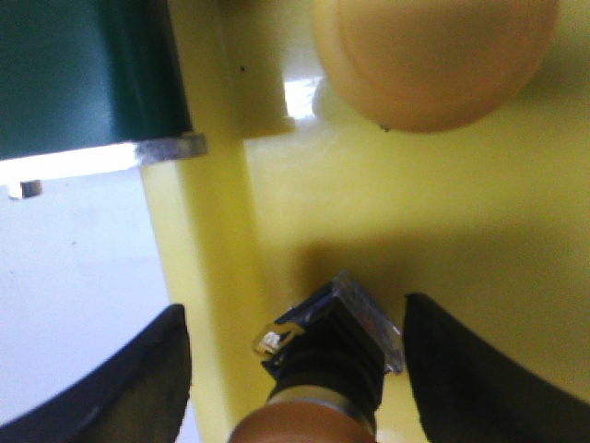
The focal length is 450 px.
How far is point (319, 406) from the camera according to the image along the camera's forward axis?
0.314ft

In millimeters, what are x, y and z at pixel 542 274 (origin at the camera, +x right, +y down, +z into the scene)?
(84, 21, 154)

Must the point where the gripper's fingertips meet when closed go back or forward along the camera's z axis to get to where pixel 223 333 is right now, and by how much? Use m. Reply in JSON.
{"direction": "forward", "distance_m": 0.033}

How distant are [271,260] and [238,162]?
3.8cm

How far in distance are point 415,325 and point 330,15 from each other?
74 millimetres

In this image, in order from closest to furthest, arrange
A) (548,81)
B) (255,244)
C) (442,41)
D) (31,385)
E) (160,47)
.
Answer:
1. (442,41)
2. (160,47)
3. (548,81)
4. (255,244)
5. (31,385)

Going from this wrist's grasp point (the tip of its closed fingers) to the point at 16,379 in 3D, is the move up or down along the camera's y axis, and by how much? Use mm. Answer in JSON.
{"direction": "down", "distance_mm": 43}

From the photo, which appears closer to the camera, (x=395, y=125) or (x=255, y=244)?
(x=395, y=125)

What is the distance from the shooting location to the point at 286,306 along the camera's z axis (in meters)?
0.172

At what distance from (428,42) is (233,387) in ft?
0.407

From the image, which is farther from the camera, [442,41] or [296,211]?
[296,211]

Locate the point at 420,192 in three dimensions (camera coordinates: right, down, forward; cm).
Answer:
(4.4, -0.6, 15.5)

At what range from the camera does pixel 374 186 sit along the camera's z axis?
6.19 inches

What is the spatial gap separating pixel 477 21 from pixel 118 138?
0.231ft

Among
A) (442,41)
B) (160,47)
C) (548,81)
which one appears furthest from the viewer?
(548,81)

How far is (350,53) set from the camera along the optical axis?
3.01 inches

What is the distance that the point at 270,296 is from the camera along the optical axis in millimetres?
171

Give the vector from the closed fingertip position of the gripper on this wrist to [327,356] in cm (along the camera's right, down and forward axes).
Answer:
(0.6, 0.6, 0.1)

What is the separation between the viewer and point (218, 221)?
149 millimetres

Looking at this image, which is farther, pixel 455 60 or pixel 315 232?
pixel 315 232

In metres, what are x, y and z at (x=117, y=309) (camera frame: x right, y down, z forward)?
(-0.072, 0.041, 0.188)

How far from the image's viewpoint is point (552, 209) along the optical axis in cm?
14.9

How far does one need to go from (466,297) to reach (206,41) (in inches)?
4.81

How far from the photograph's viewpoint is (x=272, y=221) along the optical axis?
6.52 inches

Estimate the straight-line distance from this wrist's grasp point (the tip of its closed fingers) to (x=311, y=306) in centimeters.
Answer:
2.6

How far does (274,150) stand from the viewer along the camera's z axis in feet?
0.524

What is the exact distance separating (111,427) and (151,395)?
0.061 feet
